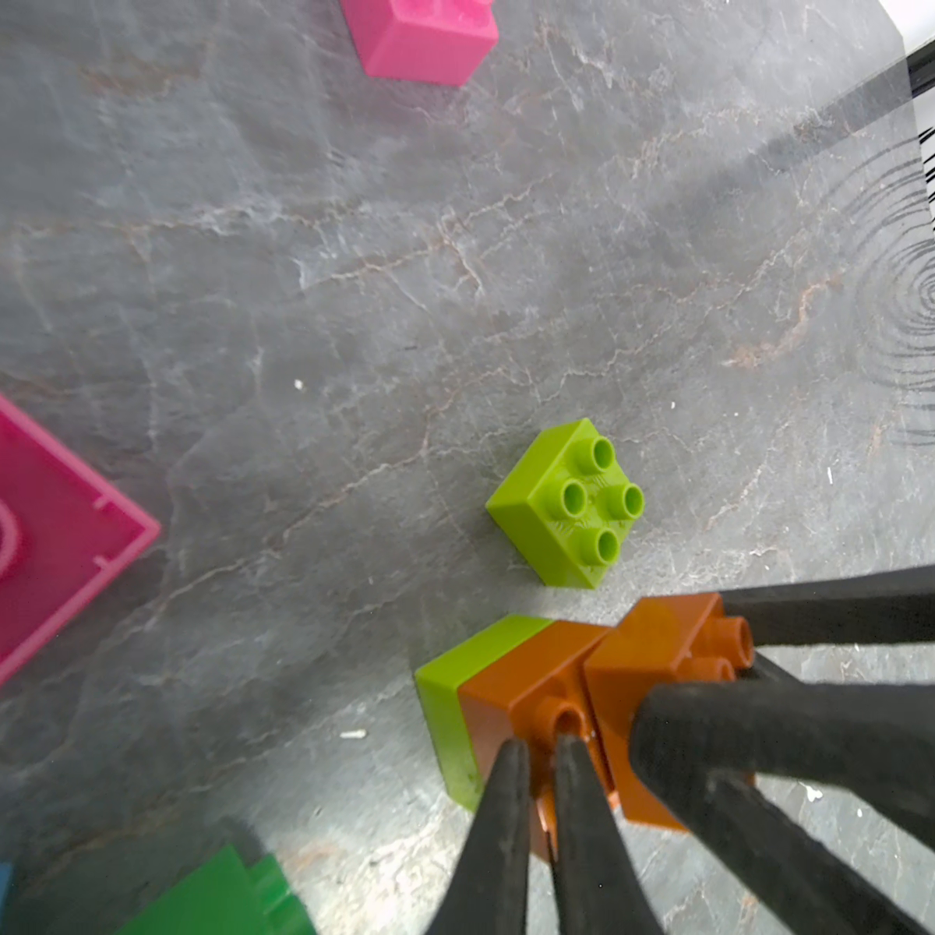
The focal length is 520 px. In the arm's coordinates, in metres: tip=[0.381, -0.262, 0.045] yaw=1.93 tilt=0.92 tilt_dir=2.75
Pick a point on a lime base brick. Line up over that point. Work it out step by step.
Lime base brick: pixel (456, 667)
Going straight down, the gripper lands at: (538, 766)
Offset right in the image ≈ 0.000 m
Offset up in the image ≈ 0.012 m
Image right, in the arm's axes = (cos(yaw), sin(yaw)) = (cos(1.93), sin(1.93)) = (-0.352, 0.936)
Image up, in the arm's axes = (-sin(yaw), cos(yaw)) = (-0.936, -0.352)
Move = offset right × image right + offset up × image up = 0.000 × (-0.352, 0.936) + 0.012 × (-0.936, -0.352) = (-0.011, -0.004) m
Goal = tip + move = (0.381, -0.262) + (-0.011, -0.004) = (0.370, -0.266) m
Length of the move = √((-0.011)² + (-0.004)²) = 0.012 m
Lined up before the move (within 0.02 m)? 0.012 < 0.02, so yes
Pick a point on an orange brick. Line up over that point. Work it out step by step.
Orange brick: pixel (675, 640)
Going straight down, the gripper lands at: (538, 766)
Offset right in the image ≈ 0.019 m
Offset up in the image ≈ 0.020 m
Image right, in the arm's axes = (cos(yaw), sin(yaw)) = (cos(1.93), sin(1.93)) = (-0.352, 0.936)
Image up, in the arm's axes = (-sin(yaw), cos(yaw)) = (-0.936, -0.352)
Move = offset right × image right + offset up × image up = 0.019 × (-0.352, 0.936) + 0.020 × (-0.936, -0.352) = (-0.025, 0.011) m
Goal = tip + move = (0.381, -0.262) + (-0.025, 0.011) = (0.356, -0.251) m
Length of the move = √((-0.025)² + 0.011²) = 0.027 m
Lined up before the move (within 0.02 m)? 0.027 ≥ 0.02, so no
